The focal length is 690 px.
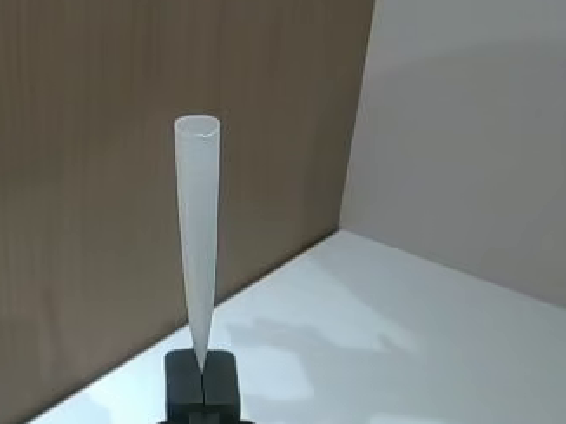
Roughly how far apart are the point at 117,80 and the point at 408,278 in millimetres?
431

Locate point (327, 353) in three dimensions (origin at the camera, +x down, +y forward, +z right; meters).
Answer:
(0.126, 0.620, 0.038)

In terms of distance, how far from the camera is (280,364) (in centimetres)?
59.6

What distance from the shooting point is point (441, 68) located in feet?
2.457

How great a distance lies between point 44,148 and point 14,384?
17.7 cm

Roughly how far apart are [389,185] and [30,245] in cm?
47.8

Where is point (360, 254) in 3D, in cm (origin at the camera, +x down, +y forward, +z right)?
(5.0, 81.7, 8.7)

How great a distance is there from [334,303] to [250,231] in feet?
0.362

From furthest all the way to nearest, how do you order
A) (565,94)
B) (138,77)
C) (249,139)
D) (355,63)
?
1. (355,63)
2. (565,94)
3. (249,139)
4. (138,77)

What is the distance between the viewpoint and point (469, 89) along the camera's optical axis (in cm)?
74.2

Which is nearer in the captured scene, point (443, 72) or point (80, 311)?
point (80, 311)

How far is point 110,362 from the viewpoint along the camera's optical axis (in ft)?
1.863

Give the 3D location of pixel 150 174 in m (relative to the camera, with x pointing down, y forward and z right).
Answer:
(-0.029, 0.534, -0.105)

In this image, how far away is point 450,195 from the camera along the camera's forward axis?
30.93 inches

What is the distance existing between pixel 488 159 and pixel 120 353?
432 mm

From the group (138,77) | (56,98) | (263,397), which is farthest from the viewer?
(263,397)

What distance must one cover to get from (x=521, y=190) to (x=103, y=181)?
453mm

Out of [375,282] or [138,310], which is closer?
[138,310]

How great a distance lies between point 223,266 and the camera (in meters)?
0.674

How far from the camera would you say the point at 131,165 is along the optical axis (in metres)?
0.508

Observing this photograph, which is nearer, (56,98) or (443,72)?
(56,98)

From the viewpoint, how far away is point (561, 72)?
69.6 cm

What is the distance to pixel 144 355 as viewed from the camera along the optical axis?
0.581 m
